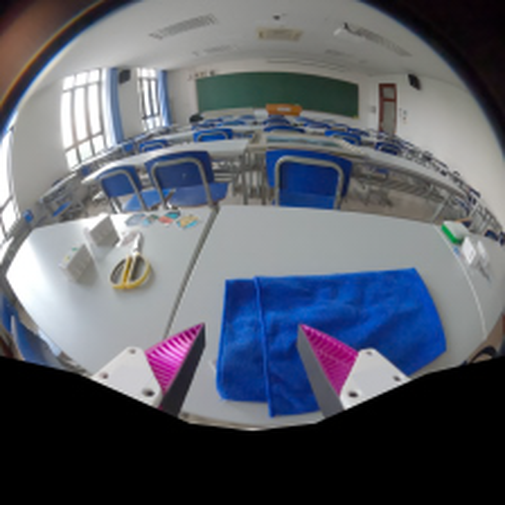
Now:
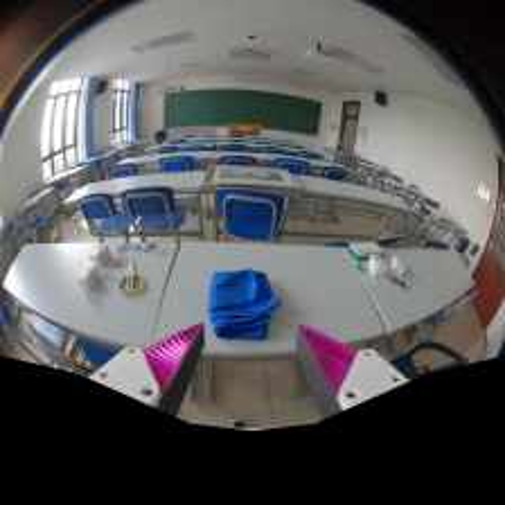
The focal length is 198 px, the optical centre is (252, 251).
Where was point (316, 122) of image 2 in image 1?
[355, 104]
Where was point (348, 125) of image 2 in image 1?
[387, 107]
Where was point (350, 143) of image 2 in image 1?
[391, 125]
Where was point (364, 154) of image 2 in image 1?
[406, 137]
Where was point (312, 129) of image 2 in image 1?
[351, 111]
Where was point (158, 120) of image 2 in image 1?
[192, 105]
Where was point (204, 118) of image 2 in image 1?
[239, 100]
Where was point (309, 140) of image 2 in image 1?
[351, 122]
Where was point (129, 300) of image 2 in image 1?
[122, 300]
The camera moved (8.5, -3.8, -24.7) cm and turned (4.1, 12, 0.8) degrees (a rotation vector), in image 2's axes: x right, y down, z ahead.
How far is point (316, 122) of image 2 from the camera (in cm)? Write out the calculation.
Match in image 1: (355, 104)
Lens distortion: too large to triangulate
Depth by eye ~ 581.5 cm
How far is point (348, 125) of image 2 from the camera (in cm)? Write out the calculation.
Match in image 1: (387, 107)
Lens distortion: too large to triangulate
Depth by eye ~ 505.9 cm
